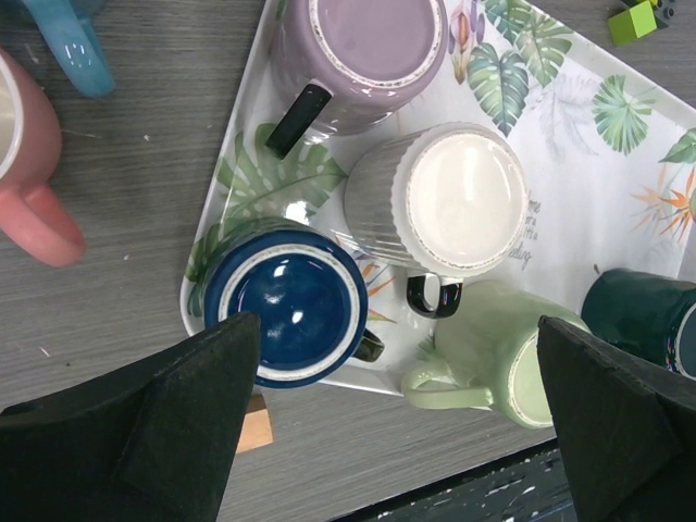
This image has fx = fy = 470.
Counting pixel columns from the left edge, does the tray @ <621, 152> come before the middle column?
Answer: no
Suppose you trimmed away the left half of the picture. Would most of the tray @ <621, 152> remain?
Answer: yes
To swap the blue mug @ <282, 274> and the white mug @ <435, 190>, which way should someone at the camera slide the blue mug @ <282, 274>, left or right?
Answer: right
